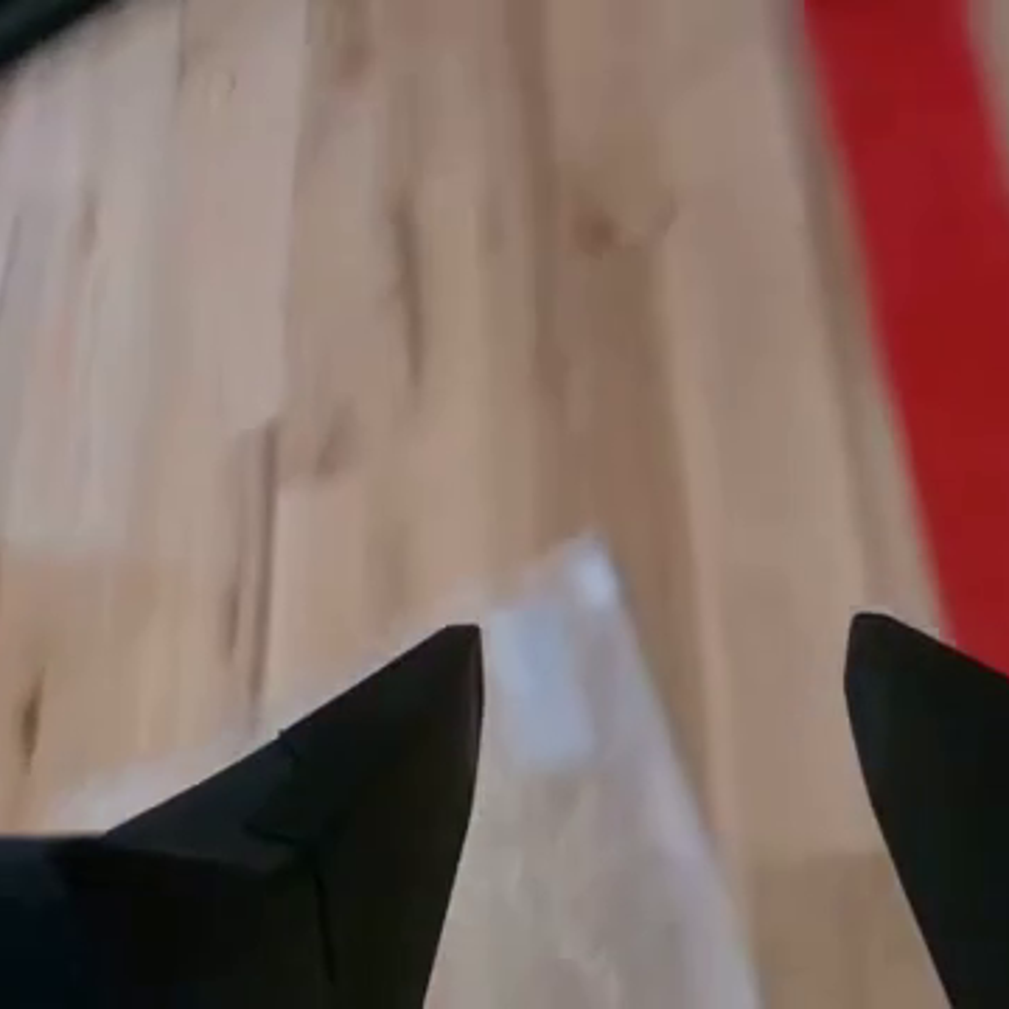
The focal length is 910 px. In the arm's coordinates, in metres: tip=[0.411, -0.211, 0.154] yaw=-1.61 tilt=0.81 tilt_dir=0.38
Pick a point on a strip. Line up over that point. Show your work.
Strip: pixel (987, 421)
Where the gripper would land: (861, 777)
Gap right in the image ~ 0.046 m
Gap up in the image ~ 0.093 m
Image right, in the arm's axes = (cos(yaw), sin(yaw)) = (cos(-1.61), sin(-1.61)) = (-0.039, -0.999)
Image up, in the arm's axes = (-sin(yaw), cos(yaw)) = (0.999, -0.039)
Move = gap right * image right + gap up * image up = 0.046 * (-0.039, -0.999) + 0.093 * (0.999, -0.039) = (0.091, -0.050) m
New position = tip + move = (0.411, -0.211) + (0.091, -0.050) = (0.502, -0.261) m
Length of the move = sqrt(0.091**2 + (-0.050)**2) = 0.104 m
Lined up before moving (within 0.02 m)? 0.104 >= 0.02, so no
